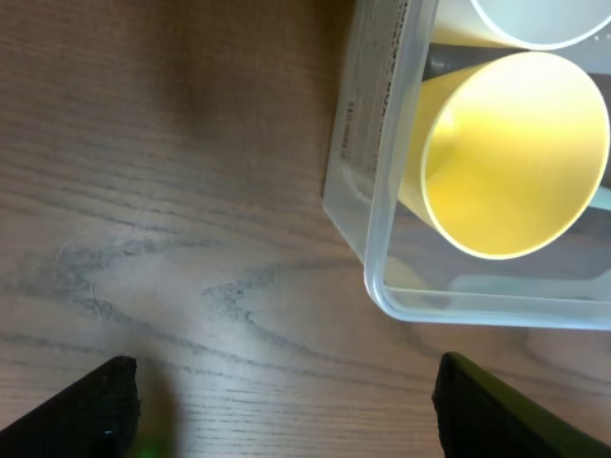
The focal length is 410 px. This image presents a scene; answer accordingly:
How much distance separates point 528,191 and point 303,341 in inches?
6.04

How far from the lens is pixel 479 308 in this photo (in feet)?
0.556

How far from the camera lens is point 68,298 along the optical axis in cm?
21.7

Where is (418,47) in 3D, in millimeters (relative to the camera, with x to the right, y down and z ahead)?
(32, -52, 121)

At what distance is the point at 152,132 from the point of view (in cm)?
20.3

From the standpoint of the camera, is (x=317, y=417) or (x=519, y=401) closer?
(x=519, y=401)

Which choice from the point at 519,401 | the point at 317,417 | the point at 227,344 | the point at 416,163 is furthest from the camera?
the point at 317,417

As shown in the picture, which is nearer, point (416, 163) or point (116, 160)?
point (416, 163)

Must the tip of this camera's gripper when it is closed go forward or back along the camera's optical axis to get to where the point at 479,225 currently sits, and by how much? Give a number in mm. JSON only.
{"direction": "forward", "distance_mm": 89}

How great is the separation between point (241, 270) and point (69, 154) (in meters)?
0.108

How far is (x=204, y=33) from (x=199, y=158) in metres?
0.060

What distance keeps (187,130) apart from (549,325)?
0.621 ft

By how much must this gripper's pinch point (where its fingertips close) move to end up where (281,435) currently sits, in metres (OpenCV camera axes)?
(-0.009, 0.109, 0.188)

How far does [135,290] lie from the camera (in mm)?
226

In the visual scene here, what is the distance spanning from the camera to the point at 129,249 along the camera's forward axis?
0.715ft

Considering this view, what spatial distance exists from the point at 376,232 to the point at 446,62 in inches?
5.45

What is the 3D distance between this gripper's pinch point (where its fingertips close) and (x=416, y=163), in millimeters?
90

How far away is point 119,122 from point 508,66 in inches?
6.71

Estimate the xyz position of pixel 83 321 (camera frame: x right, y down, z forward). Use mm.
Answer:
(-125, 52, 224)

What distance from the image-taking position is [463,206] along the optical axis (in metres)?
0.200

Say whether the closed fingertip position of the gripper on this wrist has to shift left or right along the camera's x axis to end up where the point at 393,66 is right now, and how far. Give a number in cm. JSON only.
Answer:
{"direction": "right", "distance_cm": 3.4}

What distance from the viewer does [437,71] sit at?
23.0 centimetres

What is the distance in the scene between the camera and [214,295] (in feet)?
0.783

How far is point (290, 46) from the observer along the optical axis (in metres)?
0.207

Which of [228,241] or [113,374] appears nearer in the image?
[113,374]

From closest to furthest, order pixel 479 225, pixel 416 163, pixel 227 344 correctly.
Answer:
pixel 416 163
pixel 479 225
pixel 227 344

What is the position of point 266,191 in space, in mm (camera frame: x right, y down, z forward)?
(-22, -21, 227)
